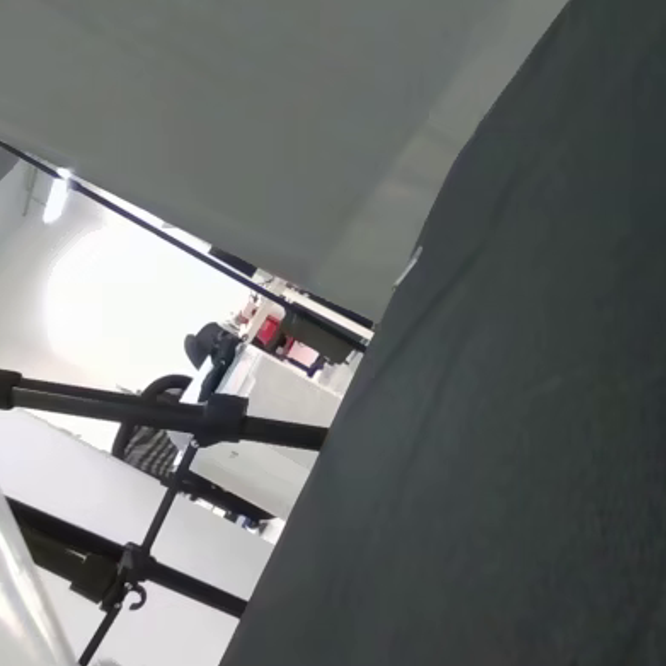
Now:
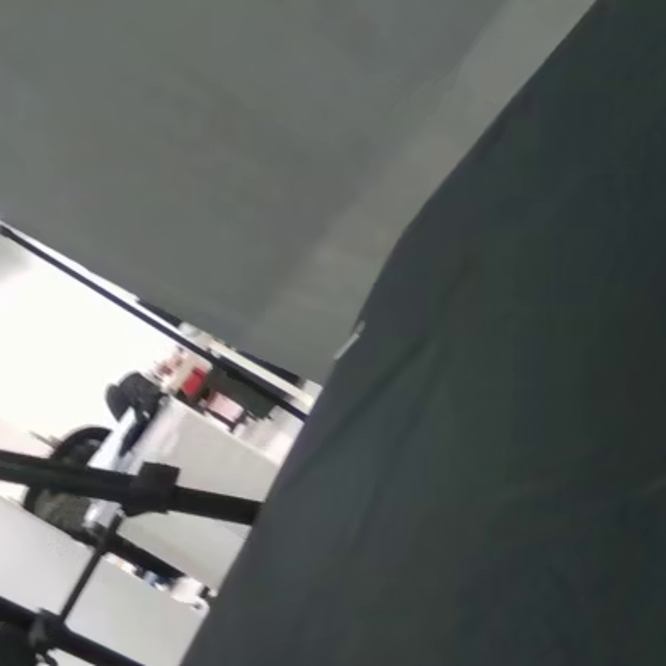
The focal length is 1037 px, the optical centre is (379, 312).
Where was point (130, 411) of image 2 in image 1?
[208, 358]
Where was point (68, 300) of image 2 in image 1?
[143, 254]
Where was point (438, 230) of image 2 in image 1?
[491, 148]
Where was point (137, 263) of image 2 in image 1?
[203, 209]
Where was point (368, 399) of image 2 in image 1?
[425, 317]
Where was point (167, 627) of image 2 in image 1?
[255, 564]
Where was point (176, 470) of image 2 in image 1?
[244, 401]
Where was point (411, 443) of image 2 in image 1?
[464, 351]
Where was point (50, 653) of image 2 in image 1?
[140, 583]
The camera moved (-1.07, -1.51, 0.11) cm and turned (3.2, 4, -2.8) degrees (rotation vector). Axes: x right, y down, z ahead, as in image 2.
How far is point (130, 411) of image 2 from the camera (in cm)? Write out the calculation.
Same point in image 1: (208, 358)
Lens distortion: small
Corrected for the turn = (208, 358) rotated by (-3.2, -4, 2.8) degrees = (128, 407)
Parallax in y = 407 - 411 = -4 px, too small to triangulate
Depth by eye ≈ 276.3 cm
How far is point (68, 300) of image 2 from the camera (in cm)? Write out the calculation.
Same point in image 1: (143, 254)
Lens distortion: small
Corrected for the turn = (143, 254) rotated by (-3.2, -4, 2.8) degrees = (68, 298)
Parallax in y = 298 - 300 = -2 px, too small to triangulate
Depth by eye ≈ 709.5 cm
